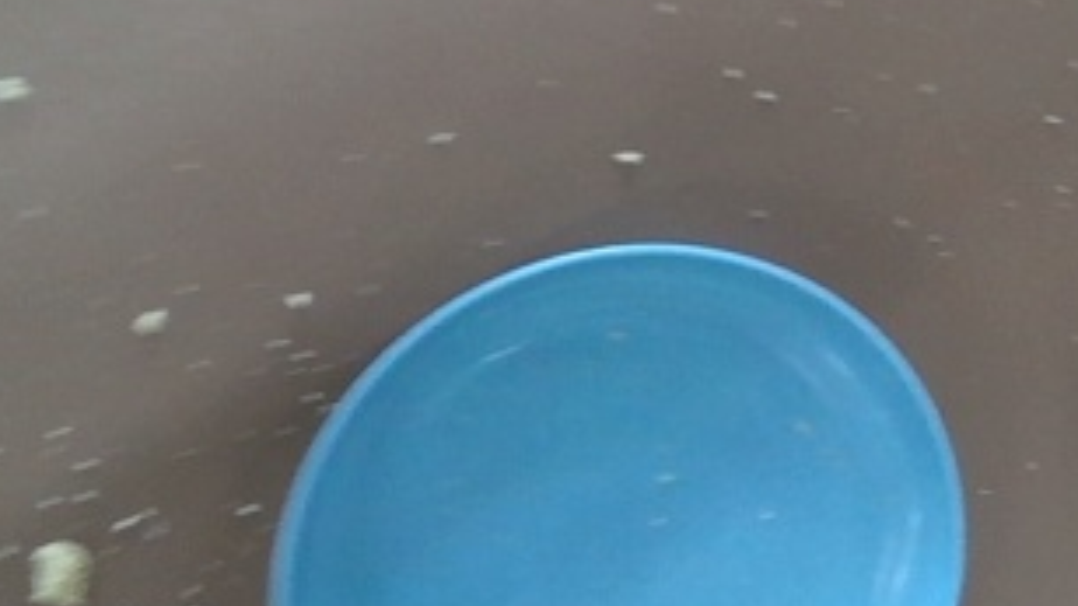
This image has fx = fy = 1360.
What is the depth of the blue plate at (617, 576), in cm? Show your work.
Actual span ≈ 19.8 cm
Edges: (274, 574), (960, 574)
Apparent span = 960 - 274 = 686 px
Distance = focal length · actual span / apparent span = 1360 · 19.8 / 686 = 39.3 cm
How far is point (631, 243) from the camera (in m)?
0.383
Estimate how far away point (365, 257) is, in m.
0.370
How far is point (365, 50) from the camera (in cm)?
35.8
